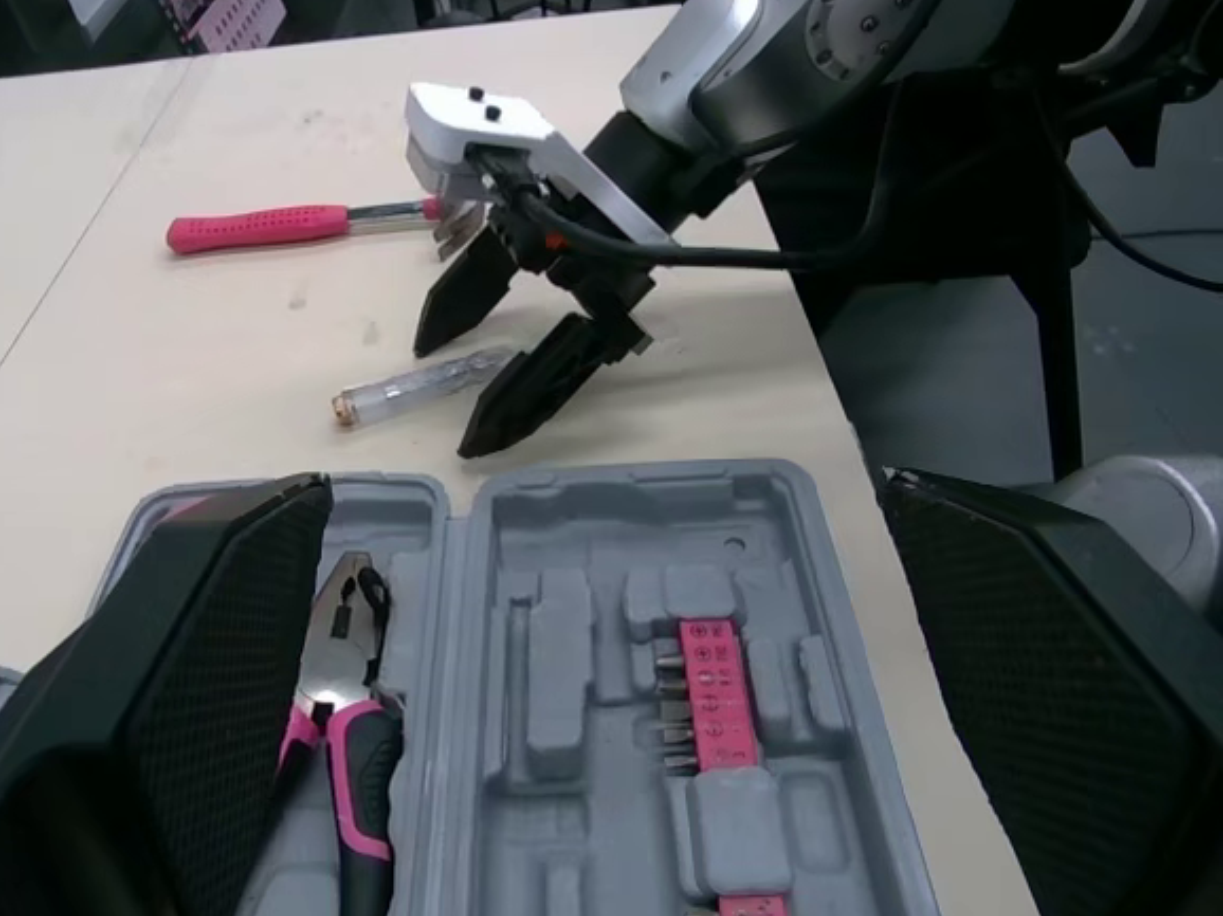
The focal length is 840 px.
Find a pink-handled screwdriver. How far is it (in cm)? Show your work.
Location: (284, 225)
Edge pixels: (165, 238), (441, 210)
Apparent size = sqrt((441 - 165)^2 + (238 - 210)^2) = 277 px
Physical size: about 15.2 cm
Depth = focal length * physical size / apparent size = 840 * 15.2 / 277 = 46.1 cm
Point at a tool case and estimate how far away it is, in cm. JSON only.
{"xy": [549, 815], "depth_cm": 22.2}
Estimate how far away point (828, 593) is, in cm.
25.3
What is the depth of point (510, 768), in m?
0.230
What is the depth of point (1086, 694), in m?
0.066
